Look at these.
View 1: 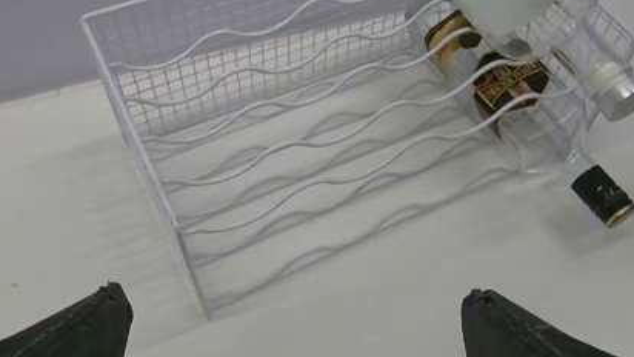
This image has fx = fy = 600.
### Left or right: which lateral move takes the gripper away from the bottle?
Left

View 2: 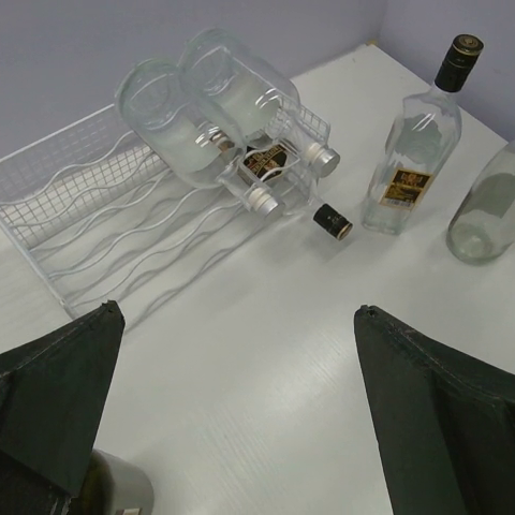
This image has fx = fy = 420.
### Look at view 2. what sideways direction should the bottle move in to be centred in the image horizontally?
Left

